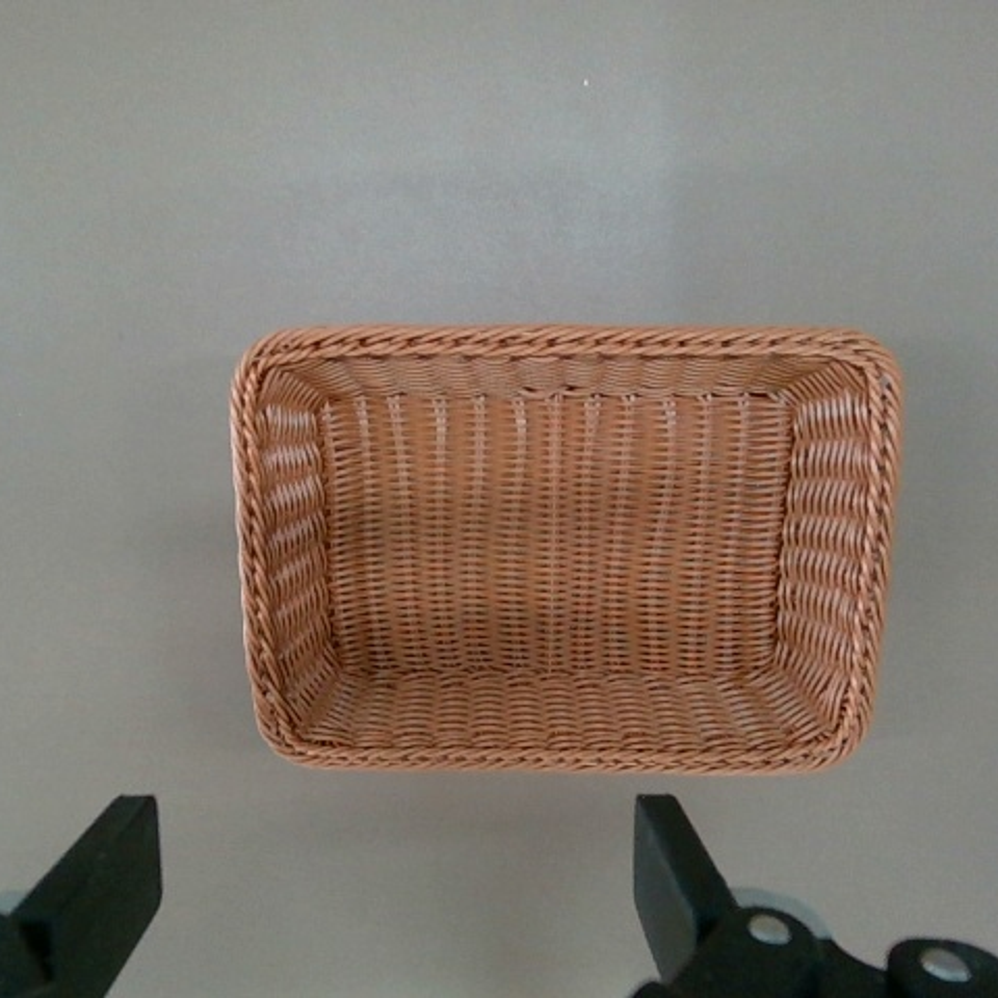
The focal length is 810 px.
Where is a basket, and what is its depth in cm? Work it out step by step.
Position in the image: (566, 342)
Endpoints: (240, 542), (888, 553)
Size in the image = √((888 − 240)² + (553 − 542)²) = 648 px
Physical size ≈ 34.0 cm
Distance from the camera = focal length × physical size / size in the image = 810 × 34.0 / 648 = 42.5 cm
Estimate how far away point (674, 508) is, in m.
0.475
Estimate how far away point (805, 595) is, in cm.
46.4
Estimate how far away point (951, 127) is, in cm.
43.7
